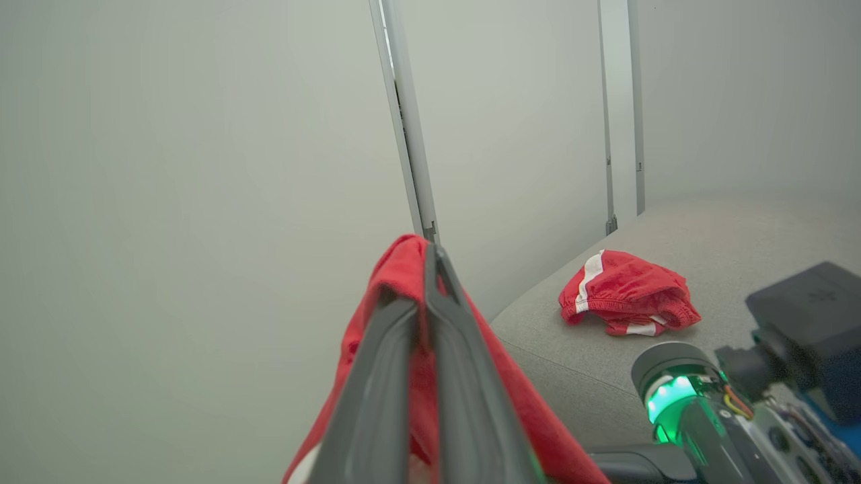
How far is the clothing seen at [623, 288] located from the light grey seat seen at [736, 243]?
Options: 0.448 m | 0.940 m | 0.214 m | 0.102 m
0.448 m
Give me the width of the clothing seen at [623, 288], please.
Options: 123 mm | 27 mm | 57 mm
123 mm
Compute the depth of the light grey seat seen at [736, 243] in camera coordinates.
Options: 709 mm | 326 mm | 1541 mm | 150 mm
709 mm
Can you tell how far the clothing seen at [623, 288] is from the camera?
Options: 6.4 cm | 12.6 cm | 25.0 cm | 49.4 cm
49.4 cm
